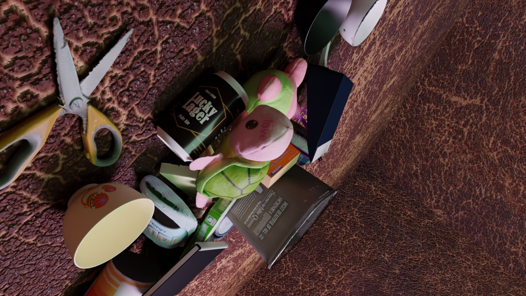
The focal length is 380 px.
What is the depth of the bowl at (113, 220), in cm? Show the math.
Endpoints: (62, 221), (149, 221)
Physical size: about 11.5 cm
Size in pixels = 149 - 62 = 87 px
Distance = focal length * physical size / size in pixels = 380 * 11.5 / 87 = 50.2 cm
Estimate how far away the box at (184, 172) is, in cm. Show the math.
Endpoints: (210, 146), (189, 196)
Physical size: about 10.1 cm
Size in pixels = sqrt((210 - 189)^2 + (196 - 146)^2) = 54 px
Distance = focal length * physical size / size in pixels = 380 * 10.1 / 54 = 71.1 cm
